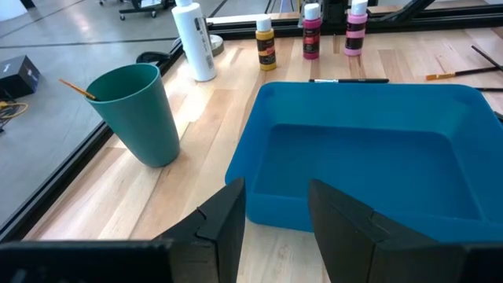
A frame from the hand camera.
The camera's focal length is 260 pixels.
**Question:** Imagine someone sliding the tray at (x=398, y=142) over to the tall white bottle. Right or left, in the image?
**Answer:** left

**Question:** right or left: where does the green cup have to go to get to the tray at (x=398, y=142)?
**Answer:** right

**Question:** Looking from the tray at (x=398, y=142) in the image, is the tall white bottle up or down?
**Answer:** up

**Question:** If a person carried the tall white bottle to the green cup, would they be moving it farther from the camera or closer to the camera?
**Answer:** closer

